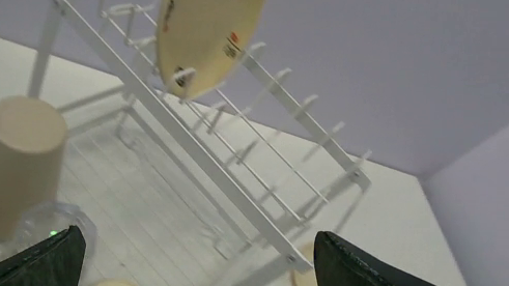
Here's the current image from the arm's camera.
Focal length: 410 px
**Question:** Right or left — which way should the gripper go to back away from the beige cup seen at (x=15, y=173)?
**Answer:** Right

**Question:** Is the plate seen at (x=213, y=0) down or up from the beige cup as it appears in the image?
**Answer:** Up

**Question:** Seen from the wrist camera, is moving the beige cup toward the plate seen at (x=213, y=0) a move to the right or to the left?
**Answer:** Right

